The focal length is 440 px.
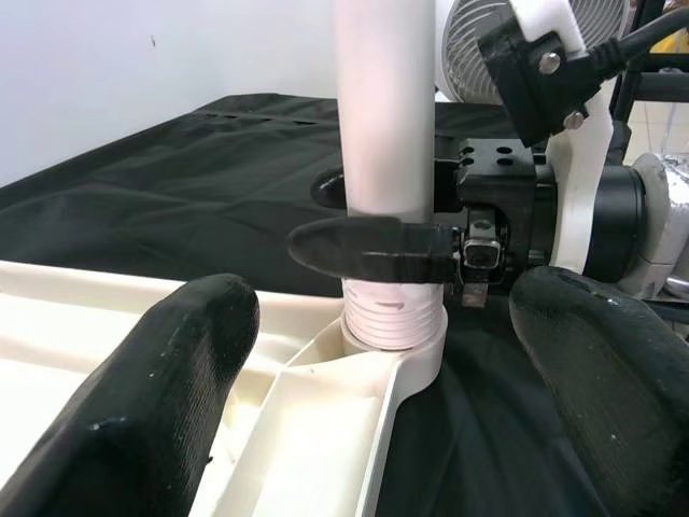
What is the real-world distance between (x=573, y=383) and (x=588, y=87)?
9.3 centimetres

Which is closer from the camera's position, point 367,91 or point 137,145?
point 367,91

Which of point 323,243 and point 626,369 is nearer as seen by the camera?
point 626,369

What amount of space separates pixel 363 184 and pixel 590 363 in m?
0.121

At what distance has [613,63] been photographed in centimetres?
12.6

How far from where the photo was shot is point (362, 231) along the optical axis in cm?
17.5

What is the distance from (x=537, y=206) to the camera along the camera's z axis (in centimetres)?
15.7

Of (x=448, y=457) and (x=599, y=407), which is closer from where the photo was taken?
(x=599, y=407)

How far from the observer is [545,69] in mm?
127

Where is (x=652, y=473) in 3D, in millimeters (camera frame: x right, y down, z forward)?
(42, 30, 60)

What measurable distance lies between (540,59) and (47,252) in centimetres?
43.4

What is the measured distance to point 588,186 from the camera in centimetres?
14.6

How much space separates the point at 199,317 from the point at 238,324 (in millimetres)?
16

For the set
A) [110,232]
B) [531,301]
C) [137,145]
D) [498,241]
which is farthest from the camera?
[137,145]

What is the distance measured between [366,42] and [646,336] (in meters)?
0.131

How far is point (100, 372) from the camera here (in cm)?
6.2

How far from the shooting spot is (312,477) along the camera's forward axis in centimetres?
20.0

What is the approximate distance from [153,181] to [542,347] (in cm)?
52.4

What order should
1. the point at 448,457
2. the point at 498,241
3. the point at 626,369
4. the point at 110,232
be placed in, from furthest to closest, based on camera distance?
the point at 110,232
the point at 448,457
the point at 498,241
the point at 626,369

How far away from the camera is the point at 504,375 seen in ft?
0.823

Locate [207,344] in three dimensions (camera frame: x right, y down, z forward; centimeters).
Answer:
(-2.3, 1.5, 7.4)

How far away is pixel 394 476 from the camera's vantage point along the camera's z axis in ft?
0.686

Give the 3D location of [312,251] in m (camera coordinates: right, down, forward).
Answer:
(-0.014, -0.002, 0.188)
